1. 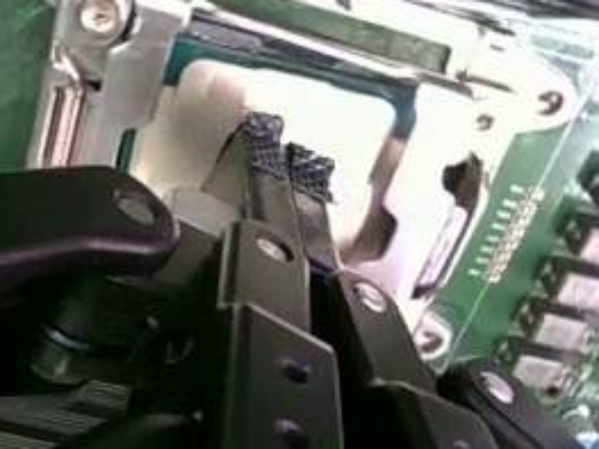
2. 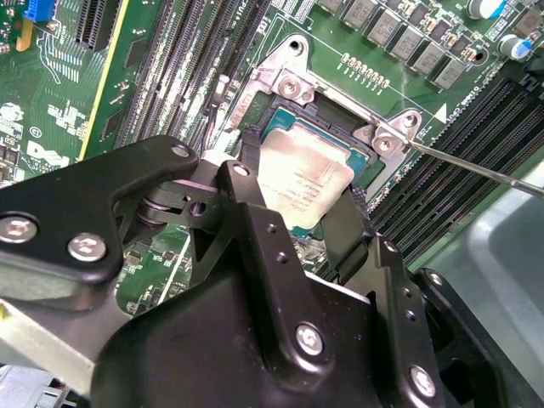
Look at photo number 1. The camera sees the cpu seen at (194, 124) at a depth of 16.4 centimetres.
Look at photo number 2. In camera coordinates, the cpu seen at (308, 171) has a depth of 14.2 centimetres.
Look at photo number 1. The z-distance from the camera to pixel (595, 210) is 18.1 centimetres.
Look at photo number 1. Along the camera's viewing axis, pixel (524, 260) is 18.7 centimetres out.
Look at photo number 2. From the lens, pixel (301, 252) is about 17.5 centimetres away.
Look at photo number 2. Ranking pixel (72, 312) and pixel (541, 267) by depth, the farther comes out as pixel (541, 267).
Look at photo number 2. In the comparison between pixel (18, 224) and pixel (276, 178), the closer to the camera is pixel (18, 224).
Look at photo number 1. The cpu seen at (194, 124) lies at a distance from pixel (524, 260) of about 7.3 centimetres.
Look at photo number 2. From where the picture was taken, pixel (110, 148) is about 14.3 centimetres away.
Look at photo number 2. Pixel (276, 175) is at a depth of 14.3 centimetres.
